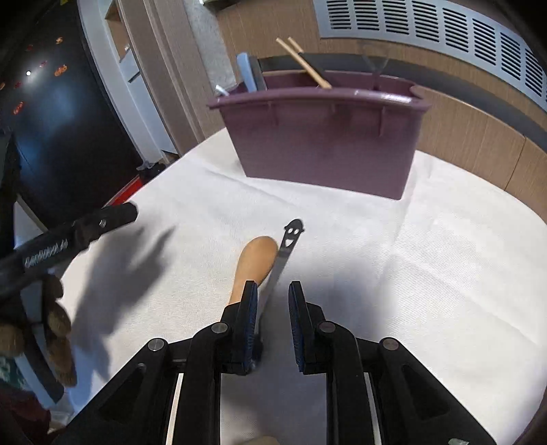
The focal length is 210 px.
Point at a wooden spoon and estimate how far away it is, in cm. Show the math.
Location: (257, 257)
Edges: (236, 266), (266, 276)
Apparent span = sqrt((266 - 236)**2 + (276 - 266)**2) = 32 px
Physical span ~ 2.3 cm
Distance = focal length * physical span / apparent span = 210 * 2.3 / 32 = 15.1 cm
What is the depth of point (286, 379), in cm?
10.8
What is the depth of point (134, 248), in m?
0.207
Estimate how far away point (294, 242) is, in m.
0.173
